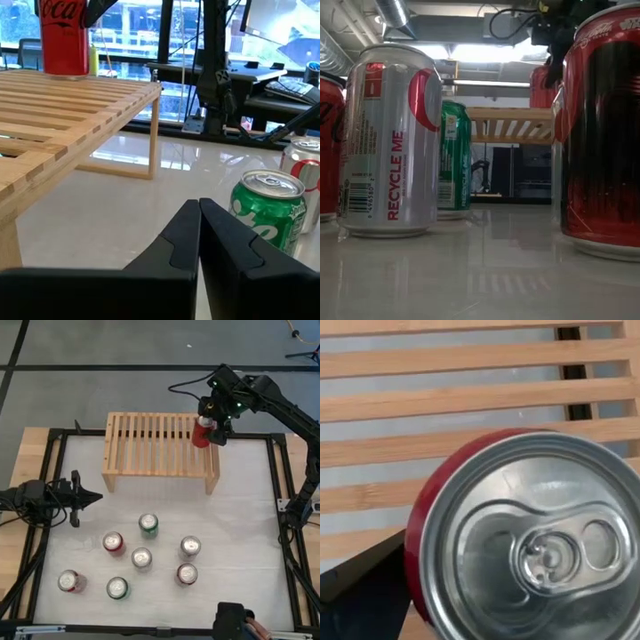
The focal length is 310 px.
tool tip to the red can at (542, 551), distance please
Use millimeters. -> Approx. 33 mm
